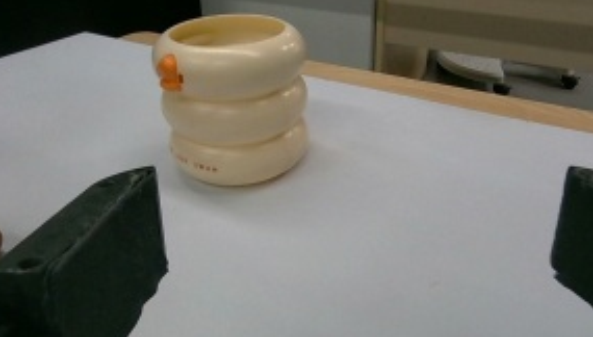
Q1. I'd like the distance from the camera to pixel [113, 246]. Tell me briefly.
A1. The z-distance from the camera to pixel [113, 246] is 3.0in.

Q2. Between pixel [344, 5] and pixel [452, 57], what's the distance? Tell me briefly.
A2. A straight line from pixel [344, 5] to pixel [452, 57] would be 27.0in long.

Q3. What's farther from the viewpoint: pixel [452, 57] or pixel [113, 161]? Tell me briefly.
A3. Ranking pixel [452, 57] and pixel [113, 161] by depth, the farther comes out as pixel [452, 57].

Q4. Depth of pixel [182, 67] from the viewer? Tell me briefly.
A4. Measured from the camera, pixel [182, 67] is 10.6in away.

